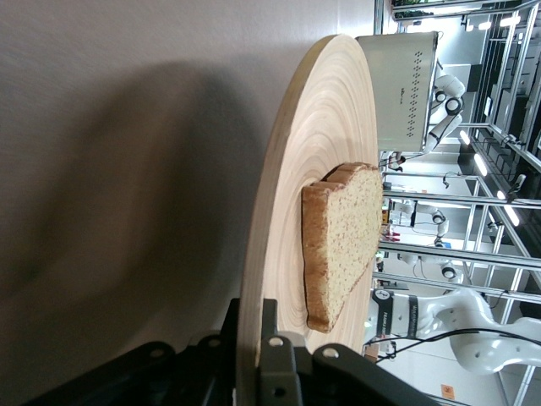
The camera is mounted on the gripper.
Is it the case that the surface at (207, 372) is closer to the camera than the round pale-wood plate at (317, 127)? yep
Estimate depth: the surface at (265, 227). Its depth is about 0.111 m.
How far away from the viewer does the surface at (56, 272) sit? Maybe 0.120 m.
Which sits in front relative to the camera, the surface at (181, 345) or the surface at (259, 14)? The surface at (181, 345) is the nearer one.
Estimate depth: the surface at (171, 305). The camera is 0.185 m from the surface at (171, 305).
